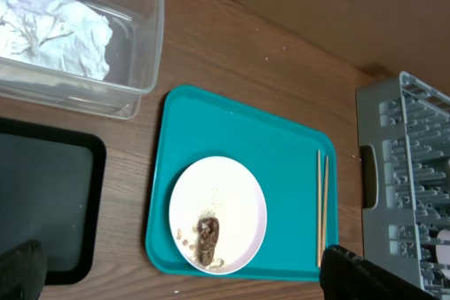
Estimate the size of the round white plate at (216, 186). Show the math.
True size ≈ 18.7 cm
Opposite edges: (218, 156), (218, 274)
Apparent size = 274 - 156 = 118 px
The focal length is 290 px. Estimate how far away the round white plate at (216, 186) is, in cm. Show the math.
Distance = focal length · true size / apparent size = 290 · 18.7 / 118 = 46.0 cm
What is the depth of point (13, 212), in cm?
35.5
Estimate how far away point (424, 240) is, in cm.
63.4
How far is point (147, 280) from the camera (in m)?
0.413
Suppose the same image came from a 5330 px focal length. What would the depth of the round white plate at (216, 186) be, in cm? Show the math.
Distance = focal length · true size / apparent size = 5330 · 18.7 / 118 = 844.7 cm
